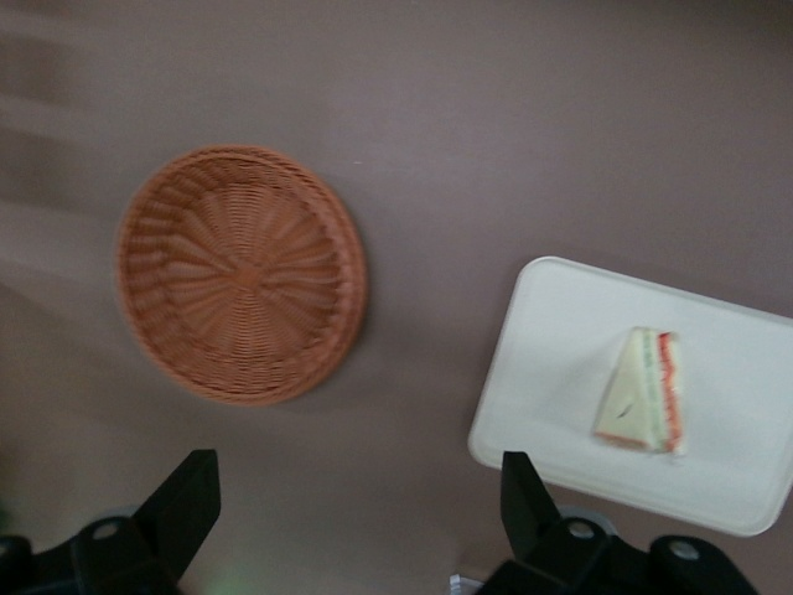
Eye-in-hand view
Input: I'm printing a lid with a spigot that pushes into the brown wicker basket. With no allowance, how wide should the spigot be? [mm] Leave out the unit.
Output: 272
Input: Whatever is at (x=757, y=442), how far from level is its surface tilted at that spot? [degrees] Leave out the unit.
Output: 1
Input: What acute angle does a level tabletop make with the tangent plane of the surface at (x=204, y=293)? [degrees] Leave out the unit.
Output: 1
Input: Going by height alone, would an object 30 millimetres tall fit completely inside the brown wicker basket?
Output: yes
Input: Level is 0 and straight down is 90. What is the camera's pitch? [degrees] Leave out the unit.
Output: 81
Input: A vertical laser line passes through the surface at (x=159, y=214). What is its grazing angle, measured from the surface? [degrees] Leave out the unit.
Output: 35
